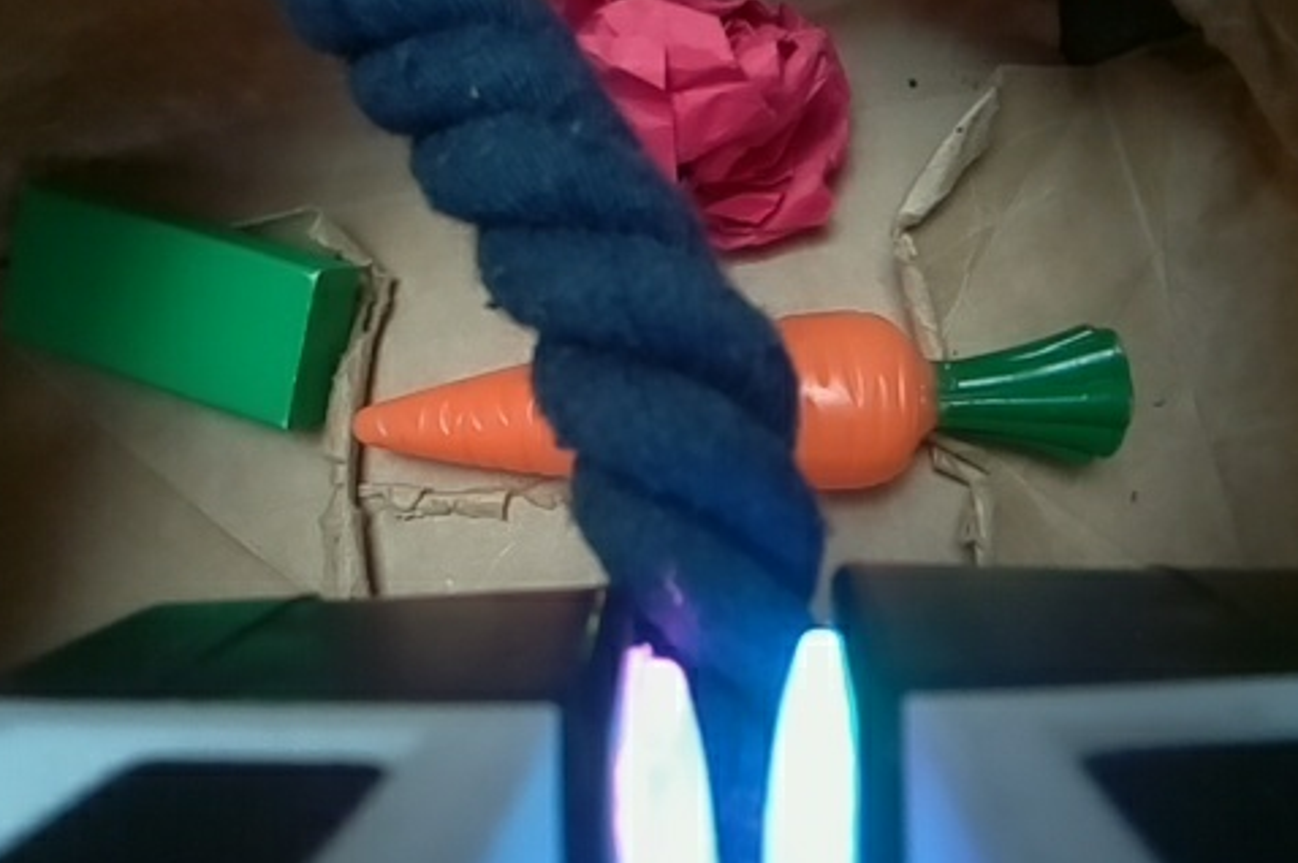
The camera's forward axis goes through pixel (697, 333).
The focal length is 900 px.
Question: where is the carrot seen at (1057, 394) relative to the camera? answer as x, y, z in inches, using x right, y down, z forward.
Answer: [2.3, 0.4, 5.6]

